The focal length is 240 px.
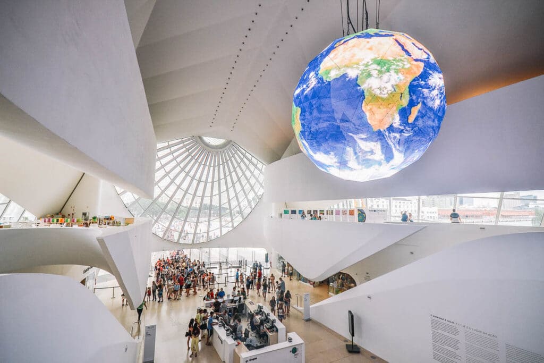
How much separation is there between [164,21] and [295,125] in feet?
20.3

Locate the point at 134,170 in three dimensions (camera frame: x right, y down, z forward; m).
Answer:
(-3.63, -0.29, 6.35)

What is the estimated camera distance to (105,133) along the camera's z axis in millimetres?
3635

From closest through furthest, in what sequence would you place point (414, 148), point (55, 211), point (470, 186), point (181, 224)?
1. point (414, 148)
2. point (470, 186)
3. point (55, 211)
4. point (181, 224)

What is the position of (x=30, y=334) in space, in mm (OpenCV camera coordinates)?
(-2409, 1518, 2395)

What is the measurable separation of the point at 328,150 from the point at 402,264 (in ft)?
29.3

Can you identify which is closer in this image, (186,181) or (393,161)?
(393,161)

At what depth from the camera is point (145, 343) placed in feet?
25.4

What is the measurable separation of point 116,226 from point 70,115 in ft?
25.0

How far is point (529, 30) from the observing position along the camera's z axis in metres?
5.86

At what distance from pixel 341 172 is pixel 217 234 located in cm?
2183

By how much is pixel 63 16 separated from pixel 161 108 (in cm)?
1006

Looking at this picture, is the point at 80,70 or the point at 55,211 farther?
the point at 55,211

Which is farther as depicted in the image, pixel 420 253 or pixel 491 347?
pixel 420 253

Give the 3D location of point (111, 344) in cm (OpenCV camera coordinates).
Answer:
(-332, 336, 497)

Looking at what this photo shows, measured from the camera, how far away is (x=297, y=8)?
309 inches

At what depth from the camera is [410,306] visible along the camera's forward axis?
7324 mm

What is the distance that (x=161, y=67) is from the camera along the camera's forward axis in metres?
8.90

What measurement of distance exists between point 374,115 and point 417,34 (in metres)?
6.09

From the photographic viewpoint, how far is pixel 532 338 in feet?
16.7

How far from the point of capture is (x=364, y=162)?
3561 mm

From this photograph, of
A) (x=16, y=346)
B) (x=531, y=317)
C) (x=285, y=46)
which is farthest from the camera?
(x=285, y=46)

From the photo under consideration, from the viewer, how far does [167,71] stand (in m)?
9.23
